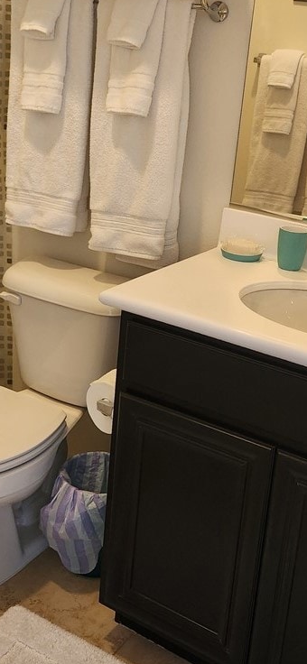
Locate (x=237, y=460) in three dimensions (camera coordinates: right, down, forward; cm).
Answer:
(16, 24, 141)

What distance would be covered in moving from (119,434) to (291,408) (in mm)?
401

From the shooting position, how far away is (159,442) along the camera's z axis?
1.50 meters

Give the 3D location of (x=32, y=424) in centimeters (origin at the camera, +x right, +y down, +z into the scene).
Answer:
(-29, 22, 185)

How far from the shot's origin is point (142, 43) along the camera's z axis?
5.45 feet

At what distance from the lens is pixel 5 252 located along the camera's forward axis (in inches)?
88.4

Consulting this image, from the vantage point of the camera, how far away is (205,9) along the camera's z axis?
1.65 m

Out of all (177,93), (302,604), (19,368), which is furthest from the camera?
(19,368)

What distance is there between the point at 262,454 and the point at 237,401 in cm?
10

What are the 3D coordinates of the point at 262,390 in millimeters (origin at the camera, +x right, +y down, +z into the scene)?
(192, 102, 1331)

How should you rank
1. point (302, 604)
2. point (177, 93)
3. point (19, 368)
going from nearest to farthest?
1. point (302, 604)
2. point (177, 93)
3. point (19, 368)

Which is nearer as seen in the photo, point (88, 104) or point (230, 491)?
point (230, 491)

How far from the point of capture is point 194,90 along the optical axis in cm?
178

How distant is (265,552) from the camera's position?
4.72 feet

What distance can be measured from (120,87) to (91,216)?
0.33 metres

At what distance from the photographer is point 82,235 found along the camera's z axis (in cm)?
209

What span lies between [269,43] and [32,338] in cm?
95

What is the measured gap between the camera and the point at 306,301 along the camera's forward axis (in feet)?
5.27

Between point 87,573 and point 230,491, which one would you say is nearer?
point 230,491

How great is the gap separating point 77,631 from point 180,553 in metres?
0.39

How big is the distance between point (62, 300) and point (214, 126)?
57 centimetres

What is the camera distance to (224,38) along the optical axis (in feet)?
5.59

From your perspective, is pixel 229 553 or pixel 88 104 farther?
pixel 88 104
